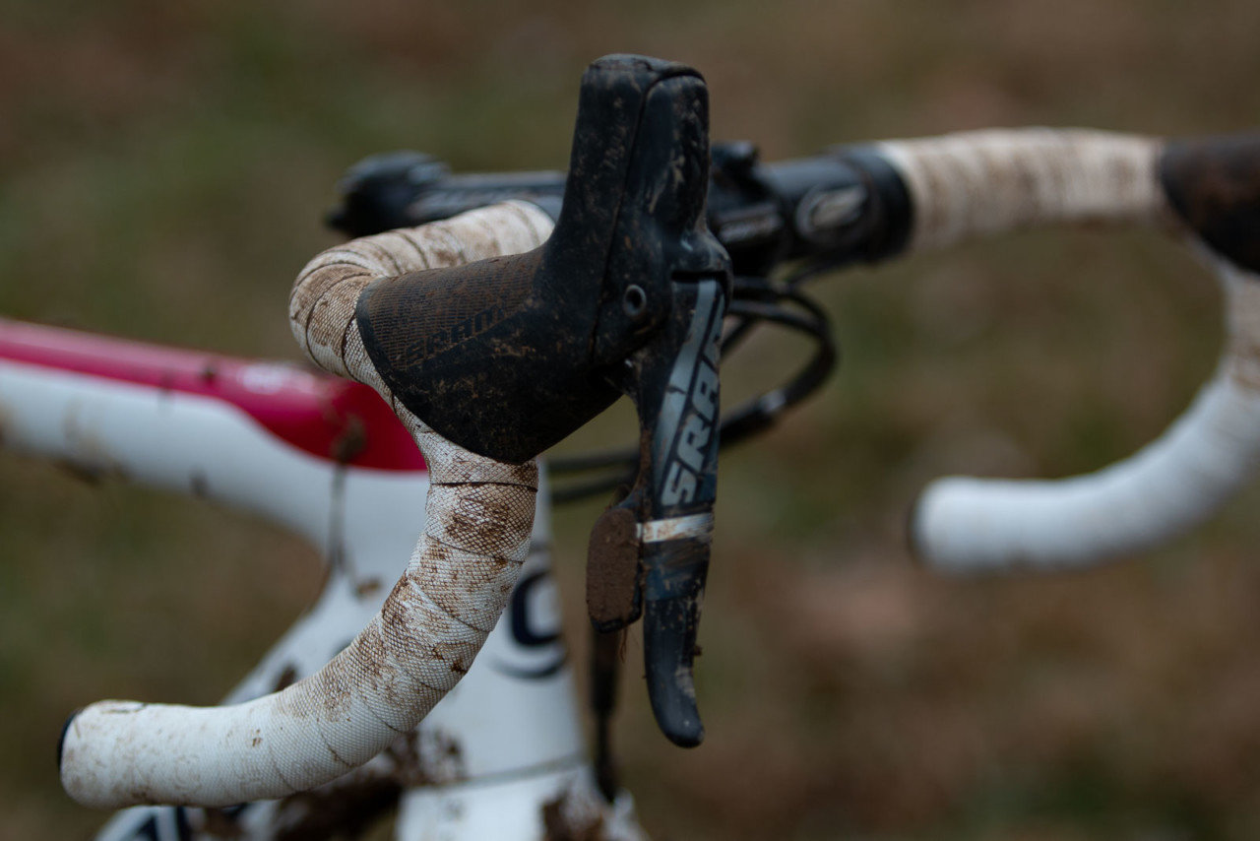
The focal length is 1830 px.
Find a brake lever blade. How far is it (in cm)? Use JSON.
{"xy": [679, 495], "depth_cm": 52.5}
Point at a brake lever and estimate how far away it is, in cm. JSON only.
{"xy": [593, 343], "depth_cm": 52.8}
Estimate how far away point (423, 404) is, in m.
0.55
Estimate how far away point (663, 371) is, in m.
0.53
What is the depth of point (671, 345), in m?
0.53
